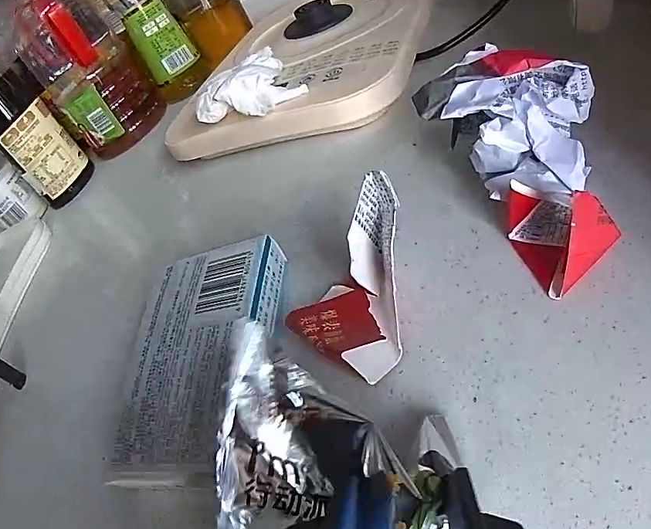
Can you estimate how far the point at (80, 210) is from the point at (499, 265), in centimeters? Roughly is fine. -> 35 centimetres
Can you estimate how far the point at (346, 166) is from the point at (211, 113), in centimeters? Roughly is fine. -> 9 centimetres
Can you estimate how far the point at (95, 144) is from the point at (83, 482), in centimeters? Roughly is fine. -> 32 centimetres
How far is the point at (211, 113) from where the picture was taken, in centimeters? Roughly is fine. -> 27 centimetres
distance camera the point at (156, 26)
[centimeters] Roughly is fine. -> 38 centimetres
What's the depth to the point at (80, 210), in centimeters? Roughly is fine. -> 38 centimetres
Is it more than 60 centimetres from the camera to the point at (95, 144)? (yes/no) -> no
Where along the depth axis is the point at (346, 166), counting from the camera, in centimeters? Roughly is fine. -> 25 centimetres
